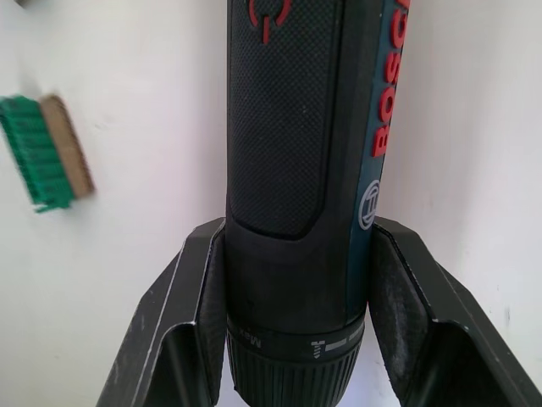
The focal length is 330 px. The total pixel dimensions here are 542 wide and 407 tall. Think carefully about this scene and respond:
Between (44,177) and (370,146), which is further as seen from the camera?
(44,177)

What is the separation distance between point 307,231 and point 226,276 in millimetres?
27

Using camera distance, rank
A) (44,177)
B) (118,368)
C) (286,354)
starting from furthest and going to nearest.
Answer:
(44,177)
(286,354)
(118,368)

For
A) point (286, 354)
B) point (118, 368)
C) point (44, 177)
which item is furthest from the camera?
point (44, 177)

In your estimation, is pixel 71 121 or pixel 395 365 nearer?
pixel 395 365

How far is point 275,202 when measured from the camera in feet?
0.224

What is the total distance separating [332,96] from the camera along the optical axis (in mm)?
60

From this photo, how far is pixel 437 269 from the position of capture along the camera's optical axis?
67 mm

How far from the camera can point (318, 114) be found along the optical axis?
0.061 metres

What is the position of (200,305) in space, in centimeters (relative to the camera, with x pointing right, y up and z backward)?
(-1.3, -1.9, -6.1)

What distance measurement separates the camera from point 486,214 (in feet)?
0.340

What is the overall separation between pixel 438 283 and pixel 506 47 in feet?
0.236

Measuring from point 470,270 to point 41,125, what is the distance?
18.8 cm

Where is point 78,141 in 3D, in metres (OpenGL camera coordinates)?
(-0.092, 0.028, -0.156)

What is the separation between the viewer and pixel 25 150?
14.7cm

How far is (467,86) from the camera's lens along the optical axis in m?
0.095

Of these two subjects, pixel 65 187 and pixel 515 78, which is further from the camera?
pixel 65 187

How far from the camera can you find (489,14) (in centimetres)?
8.9

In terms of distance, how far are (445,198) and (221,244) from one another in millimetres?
73

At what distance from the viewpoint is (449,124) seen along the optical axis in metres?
0.099

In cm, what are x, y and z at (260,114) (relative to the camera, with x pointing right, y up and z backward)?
(-0.2, 1.7, -6.5)

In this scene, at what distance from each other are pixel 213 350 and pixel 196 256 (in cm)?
2.0

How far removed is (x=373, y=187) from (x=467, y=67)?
54mm
